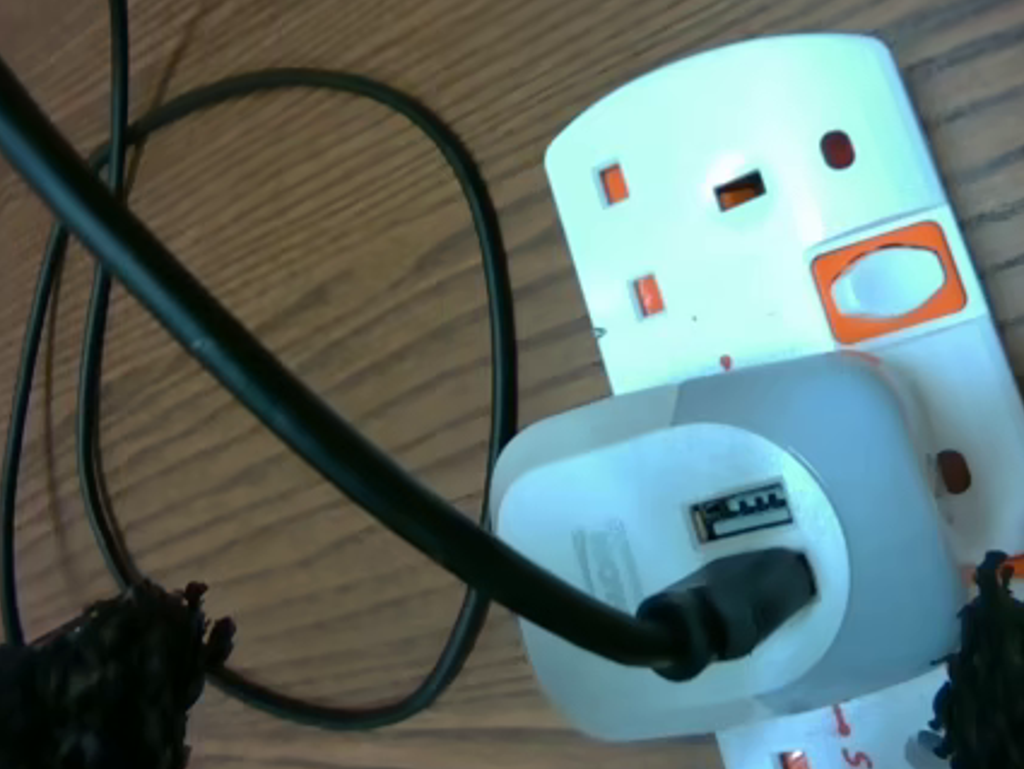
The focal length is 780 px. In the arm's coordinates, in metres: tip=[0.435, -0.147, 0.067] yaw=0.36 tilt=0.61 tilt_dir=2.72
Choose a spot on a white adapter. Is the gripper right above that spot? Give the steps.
White adapter: at (695, 471)
Where the gripper would land: (634, 592)
Error right in the picture ≈ 0.009 m
Error up in the picture ≈ 0.017 m
Picture right, in the arm's axes = (cos(yaw), sin(yaw)) = (cos(0.36), sin(0.36)) = (0.936, 0.352)
Picture up, in the arm's axes = (-sin(yaw), cos(yaw)) = (-0.352, 0.936)
Move = error right · picture right + error up · picture up = 0.009 · (0.936, 0.352) + 0.017 · (-0.352, 0.936) = (0.002, 0.019) m
Goal = tip + move = (0.435, -0.147) + (0.002, 0.019) = (0.437, -0.128) m
Length of the move = √(0.002² + 0.019²) = 0.019 m
Lined up (within 0.02 m)? 0.019 < 0.02, so yes
